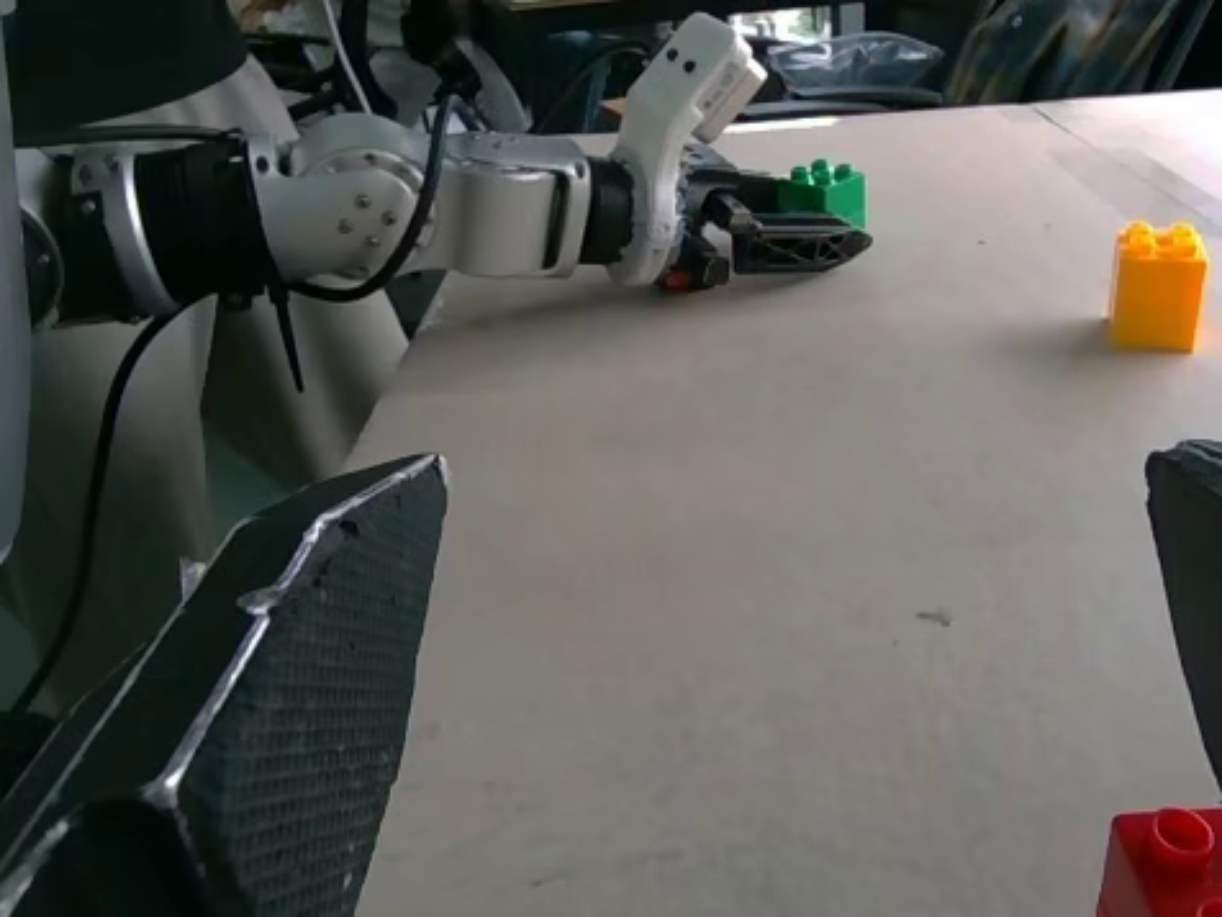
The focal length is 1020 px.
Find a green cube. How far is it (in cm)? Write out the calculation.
Location: (817, 188)
Edges: (782, 181), (865, 199)
Apparent size = √((865 − 782)² + (199 − 181)²) = 85 px
Actual size ≈ 4.2 cm
Depth = focal length × actual size ÷ apparent size = 1020 × 4.2 ÷ 85 = 50.4 cm
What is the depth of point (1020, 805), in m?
0.205
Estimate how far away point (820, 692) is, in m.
0.239
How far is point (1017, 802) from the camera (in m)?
0.206
